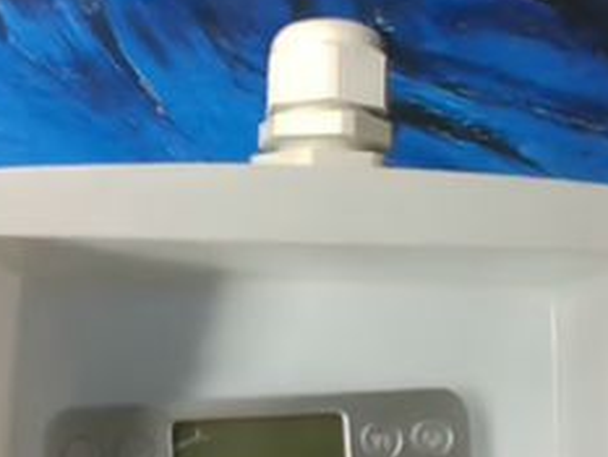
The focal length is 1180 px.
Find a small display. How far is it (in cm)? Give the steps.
Pixel: (290, 442)
Edge pixels: (172, 451), (344, 442)
Apparent span = sqrt((344 - 172)**2 + (451 - 442)**2) = 172 px
Actual span ~ 4.2 cm
Depth = focal length * actual span / apparent span = 1180 * 4.2 / 172 = 28.8 cm
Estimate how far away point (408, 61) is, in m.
0.415
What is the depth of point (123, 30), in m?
0.412
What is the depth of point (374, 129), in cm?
24.6
